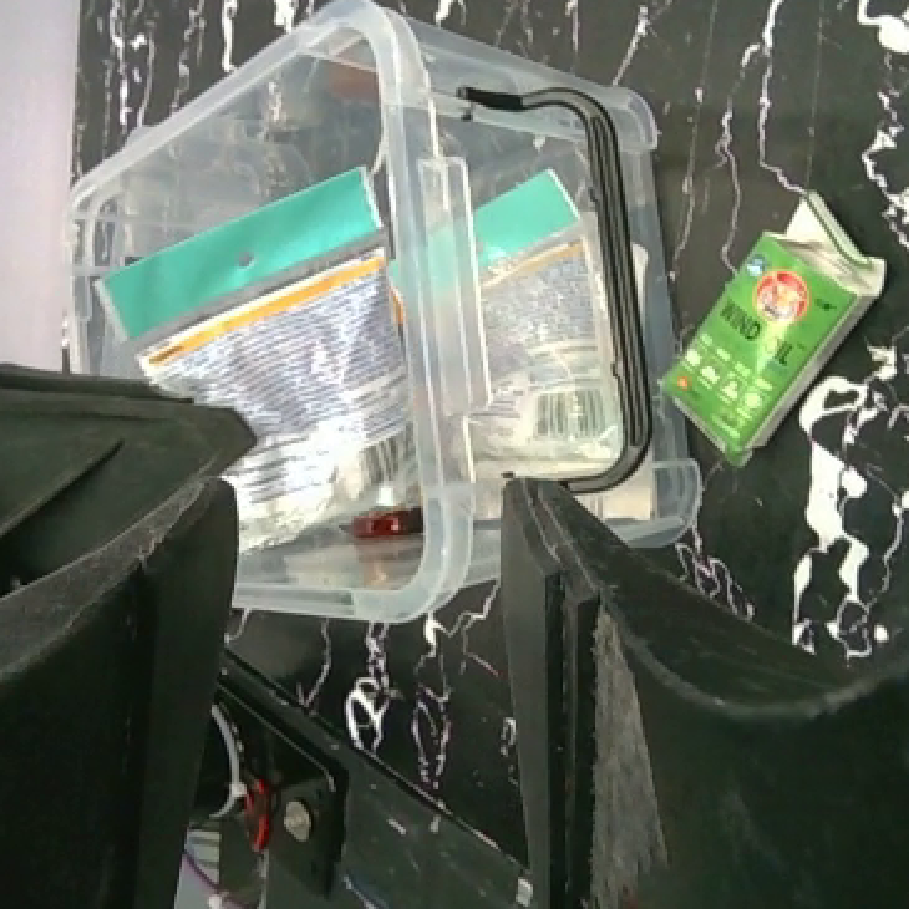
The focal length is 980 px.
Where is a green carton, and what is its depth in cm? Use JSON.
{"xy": [793, 302], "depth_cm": 27.1}
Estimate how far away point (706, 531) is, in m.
0.320
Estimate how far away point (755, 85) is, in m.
0.303
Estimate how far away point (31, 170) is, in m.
0.700
